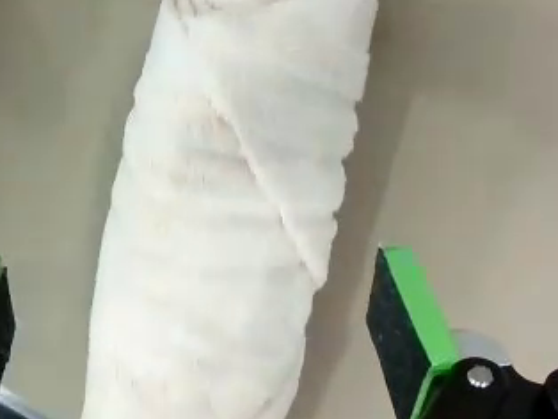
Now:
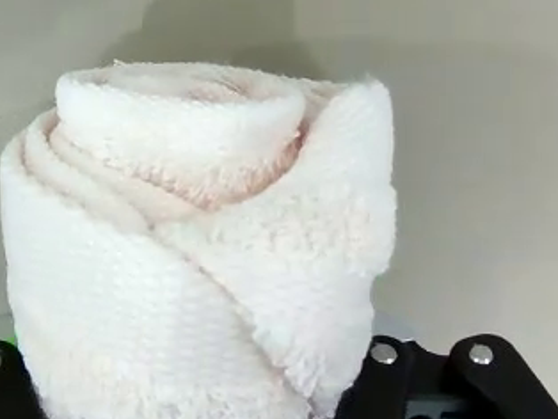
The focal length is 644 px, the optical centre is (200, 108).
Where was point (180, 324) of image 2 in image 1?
[175, 56]
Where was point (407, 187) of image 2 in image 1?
[391, 60]
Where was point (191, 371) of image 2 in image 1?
[179, 83]
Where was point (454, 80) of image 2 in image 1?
out of view
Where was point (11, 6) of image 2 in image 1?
out of view
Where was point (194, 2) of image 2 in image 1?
out of view
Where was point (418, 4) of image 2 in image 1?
out of view
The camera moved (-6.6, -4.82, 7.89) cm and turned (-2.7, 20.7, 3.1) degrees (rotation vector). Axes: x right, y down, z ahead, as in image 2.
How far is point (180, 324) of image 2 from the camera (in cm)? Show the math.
In image 1: (175, 56)
Lens distortion: too large to triangulate
Estimated depth: about 8.1 cm
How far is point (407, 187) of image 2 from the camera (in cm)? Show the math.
In image 1: (391, 60)
Lens distortion: too large to triangulate
Estimated depth: about 15.0 cm
